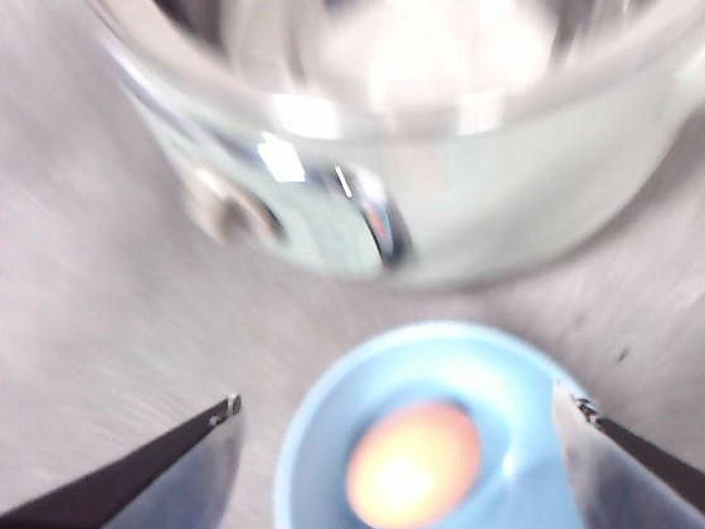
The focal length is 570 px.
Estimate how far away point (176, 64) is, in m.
0.163
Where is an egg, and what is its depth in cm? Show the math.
Pixel: (412, 469)
Opposite edges: (361, 519), (465, 415)
Apparent span = √((465 − 361)² + (519 − 415)²) = 147 px
Physical span ≈ 5.9 cm
Depth = focal length × physical span ÷ apparent span = 570 × 5.9 ÷ 147 = 22.9 cm
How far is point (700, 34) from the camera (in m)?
0.156
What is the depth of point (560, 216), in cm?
20.9
